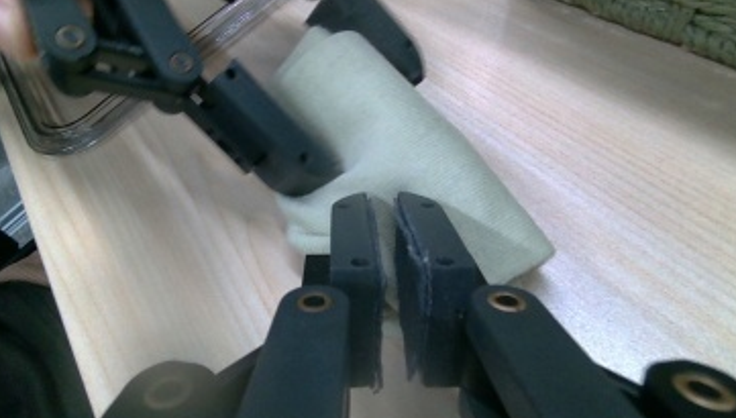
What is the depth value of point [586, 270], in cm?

11.2 centimetres

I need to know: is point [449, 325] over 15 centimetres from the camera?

Nope

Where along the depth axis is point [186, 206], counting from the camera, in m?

0.155 metres

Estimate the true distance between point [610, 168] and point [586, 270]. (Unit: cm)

3.1 centimetres

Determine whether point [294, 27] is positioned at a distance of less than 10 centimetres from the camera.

Nope

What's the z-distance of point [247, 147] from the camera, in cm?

9.7 centimetres

